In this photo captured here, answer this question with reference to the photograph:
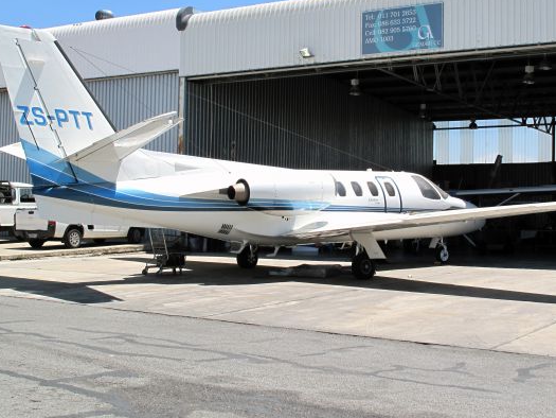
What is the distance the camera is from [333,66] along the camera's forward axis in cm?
2368

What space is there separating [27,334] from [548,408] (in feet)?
22.7

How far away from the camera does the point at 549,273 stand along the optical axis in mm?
20145

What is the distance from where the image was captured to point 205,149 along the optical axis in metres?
26.7

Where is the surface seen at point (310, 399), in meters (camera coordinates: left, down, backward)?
(-0.32, 1.83, -6.52)

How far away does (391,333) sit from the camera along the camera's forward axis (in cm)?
1028

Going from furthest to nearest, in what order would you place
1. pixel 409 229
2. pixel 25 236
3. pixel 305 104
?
pixel 305 104 → pixel 25 236 → pixel 409 229

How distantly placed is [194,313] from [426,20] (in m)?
13.6

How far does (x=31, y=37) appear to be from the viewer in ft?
46.7

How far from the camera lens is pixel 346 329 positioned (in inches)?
419

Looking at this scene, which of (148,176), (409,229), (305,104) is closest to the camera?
(148,176)

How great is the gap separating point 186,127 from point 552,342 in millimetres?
18862

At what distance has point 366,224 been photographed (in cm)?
1696

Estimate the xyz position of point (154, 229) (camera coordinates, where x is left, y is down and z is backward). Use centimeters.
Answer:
(344, 57, -1884)

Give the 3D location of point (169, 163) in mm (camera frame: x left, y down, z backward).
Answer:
(2652, -1107, -16617)

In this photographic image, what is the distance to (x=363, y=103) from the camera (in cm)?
3676

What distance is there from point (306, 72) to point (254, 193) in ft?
30.0

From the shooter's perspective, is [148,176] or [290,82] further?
[290,82]

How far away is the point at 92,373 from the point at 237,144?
21328 millimetres

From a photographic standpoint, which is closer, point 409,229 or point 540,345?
point 540,345

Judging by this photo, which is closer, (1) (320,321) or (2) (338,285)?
(1) (320,321)

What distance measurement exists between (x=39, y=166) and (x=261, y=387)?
916cm

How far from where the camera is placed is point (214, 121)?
27.3 metres
